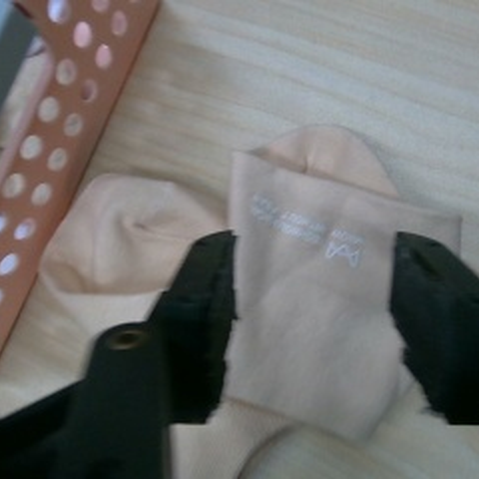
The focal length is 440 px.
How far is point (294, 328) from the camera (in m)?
0.168
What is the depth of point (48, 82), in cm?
14.8
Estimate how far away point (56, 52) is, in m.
0.146
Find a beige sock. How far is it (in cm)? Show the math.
Pixel: (320, 214)
Endpoints: (271, 408), (365, 149)
Span in pixels = √((365 − 271)² + (408 − 149)²) = 276 px
Physical span ≈ 10.7 cm
Distance from the camera = focal length × physical span ÷ span in pixels = 440 × 10.7 ÷ 276 = 17.1 cm
